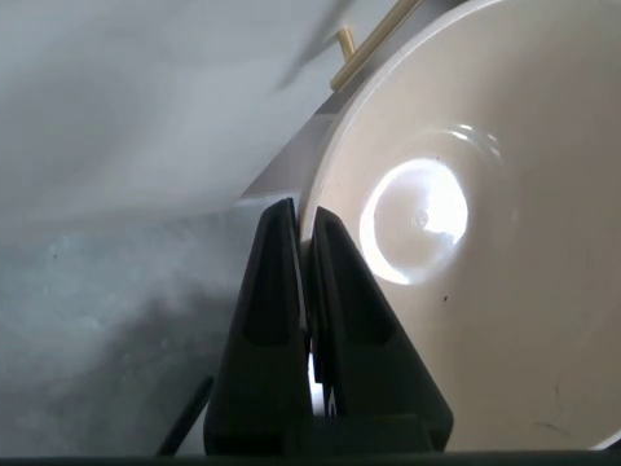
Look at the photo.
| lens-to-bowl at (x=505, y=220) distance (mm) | 195 |
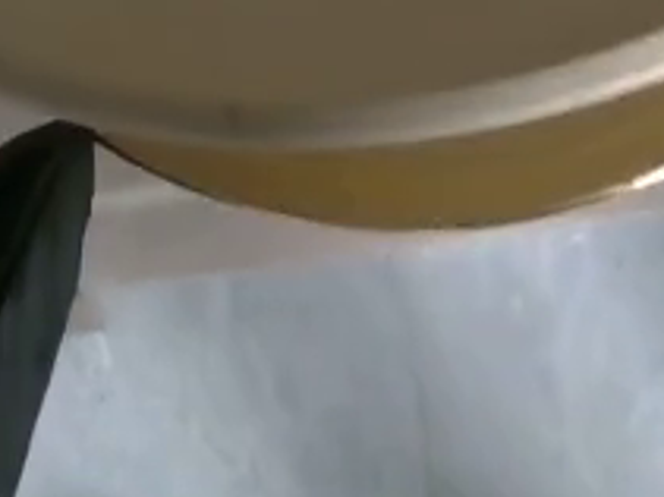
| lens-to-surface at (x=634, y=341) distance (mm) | 560 |
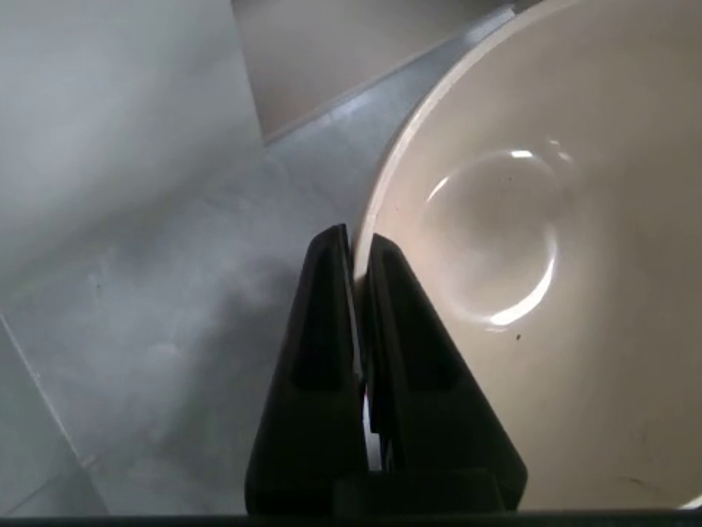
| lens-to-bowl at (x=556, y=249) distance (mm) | 185 |
